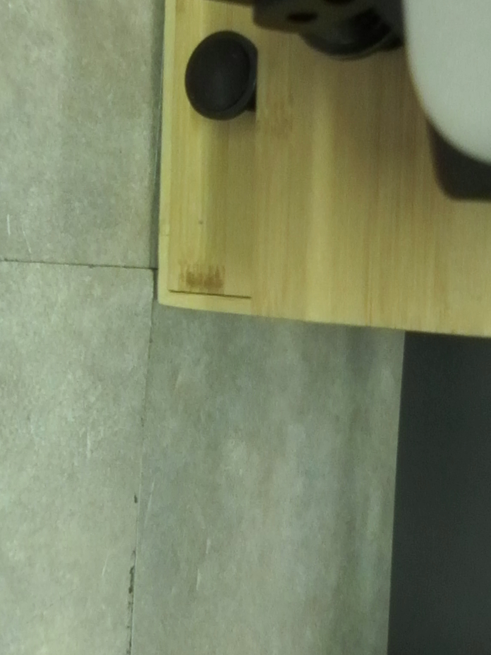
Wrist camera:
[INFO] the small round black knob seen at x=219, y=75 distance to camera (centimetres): 26
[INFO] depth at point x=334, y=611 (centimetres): 50
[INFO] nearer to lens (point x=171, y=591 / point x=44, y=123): point x=44, y=123
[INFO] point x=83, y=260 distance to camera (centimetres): 28
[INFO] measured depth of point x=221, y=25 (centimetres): 28
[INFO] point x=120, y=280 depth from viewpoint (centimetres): 30
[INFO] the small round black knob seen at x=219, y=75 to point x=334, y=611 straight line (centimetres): 37
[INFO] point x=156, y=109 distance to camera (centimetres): 31
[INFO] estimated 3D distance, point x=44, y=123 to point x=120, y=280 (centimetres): 7
